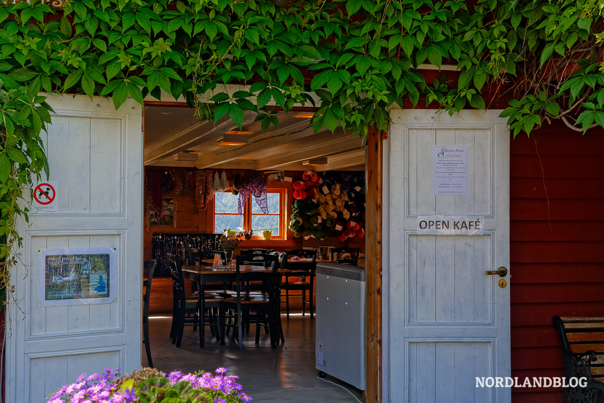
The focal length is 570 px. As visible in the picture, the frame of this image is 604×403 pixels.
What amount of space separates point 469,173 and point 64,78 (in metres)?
2.58

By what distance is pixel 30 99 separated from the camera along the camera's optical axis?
2951 mm

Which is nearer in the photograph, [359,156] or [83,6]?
[83,6]

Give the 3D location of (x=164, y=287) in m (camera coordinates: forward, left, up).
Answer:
(9.57, 2.30, -1.45)

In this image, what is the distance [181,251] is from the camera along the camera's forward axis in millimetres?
10078

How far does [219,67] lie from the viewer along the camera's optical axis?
345cm

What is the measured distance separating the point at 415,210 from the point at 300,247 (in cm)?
757

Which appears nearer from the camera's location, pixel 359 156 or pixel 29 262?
pixel 29 262

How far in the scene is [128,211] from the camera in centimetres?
342

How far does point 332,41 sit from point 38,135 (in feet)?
6.17

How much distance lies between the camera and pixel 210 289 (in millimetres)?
8320

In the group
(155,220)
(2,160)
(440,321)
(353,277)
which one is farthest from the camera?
(155,220)

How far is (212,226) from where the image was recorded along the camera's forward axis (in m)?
10.6

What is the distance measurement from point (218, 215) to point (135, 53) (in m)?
7.70

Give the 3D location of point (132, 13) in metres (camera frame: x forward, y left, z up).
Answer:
(3.21, 0.95, 1.06)

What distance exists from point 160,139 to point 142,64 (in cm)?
462

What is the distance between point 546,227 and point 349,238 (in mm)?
7385

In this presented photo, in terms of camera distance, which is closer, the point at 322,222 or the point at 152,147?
the point at 152,147

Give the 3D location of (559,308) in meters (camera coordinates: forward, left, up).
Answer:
(3.97, -1.79, -0.74)

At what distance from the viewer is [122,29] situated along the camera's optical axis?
10.6 feet

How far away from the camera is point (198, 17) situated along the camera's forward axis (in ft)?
10.7

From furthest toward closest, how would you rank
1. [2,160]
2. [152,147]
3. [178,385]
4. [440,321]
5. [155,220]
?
[155,220]
[152,147]
[440,321]
[2,160]
[178,385]

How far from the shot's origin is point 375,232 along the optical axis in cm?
380
